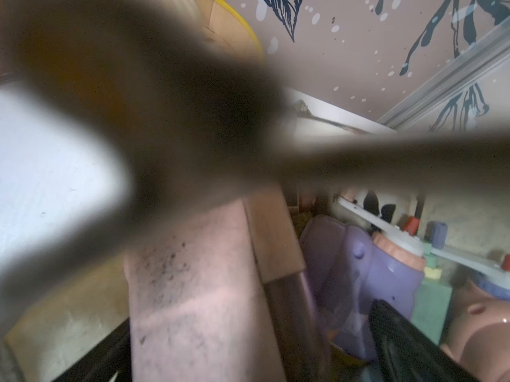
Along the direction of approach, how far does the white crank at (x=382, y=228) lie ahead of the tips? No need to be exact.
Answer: The white crank at (x=382, y=228): 0.05 m.
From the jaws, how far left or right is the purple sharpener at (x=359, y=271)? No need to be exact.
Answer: Maybe 0.05 m right.
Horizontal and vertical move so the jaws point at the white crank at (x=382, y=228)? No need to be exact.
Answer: 0.07 m right and 0.00 m up to line up with the white crank at (x=382, y=228).
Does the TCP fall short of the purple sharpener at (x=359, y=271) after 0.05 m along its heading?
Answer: No.
